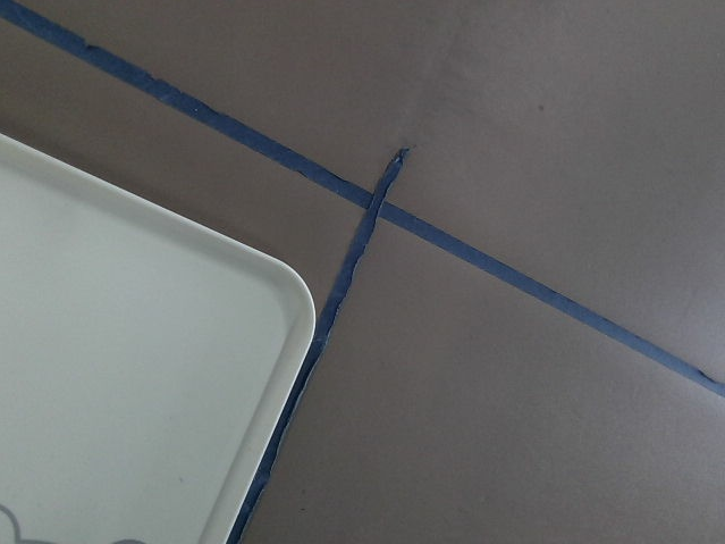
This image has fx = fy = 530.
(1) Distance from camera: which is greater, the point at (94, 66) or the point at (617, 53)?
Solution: the point at (617, 53)
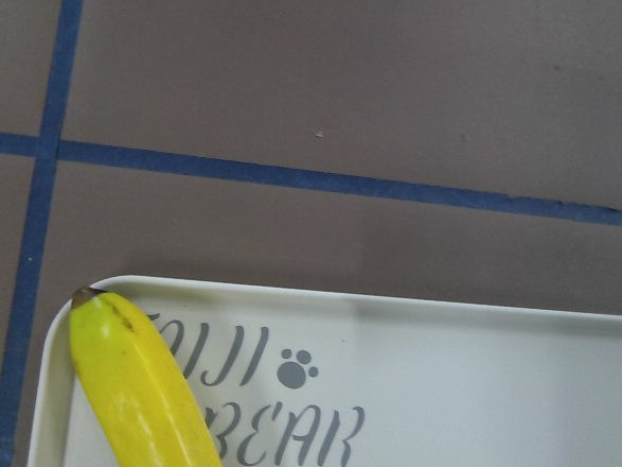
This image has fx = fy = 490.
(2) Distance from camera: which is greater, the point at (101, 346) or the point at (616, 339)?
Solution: the point at (616, 339)
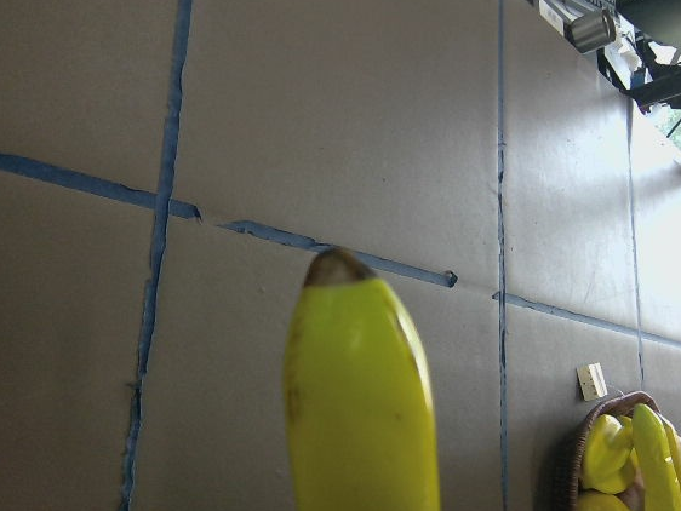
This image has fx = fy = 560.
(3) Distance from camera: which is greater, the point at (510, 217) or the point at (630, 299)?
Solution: the point at (630, 299)
